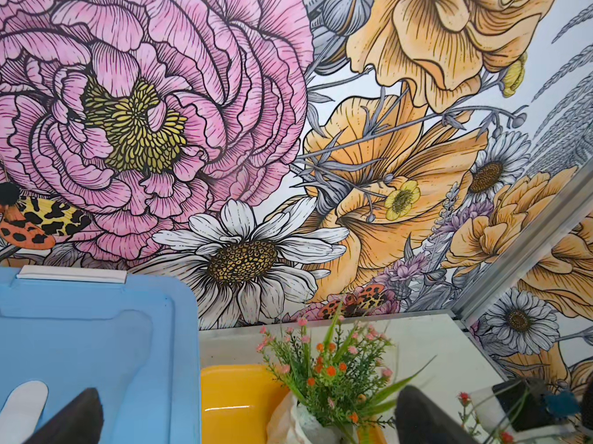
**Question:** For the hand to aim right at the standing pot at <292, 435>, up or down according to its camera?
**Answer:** down

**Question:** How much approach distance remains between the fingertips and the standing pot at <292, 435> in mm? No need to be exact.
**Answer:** 149 mm

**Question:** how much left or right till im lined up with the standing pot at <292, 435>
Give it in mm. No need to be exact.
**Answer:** right by 46 mm

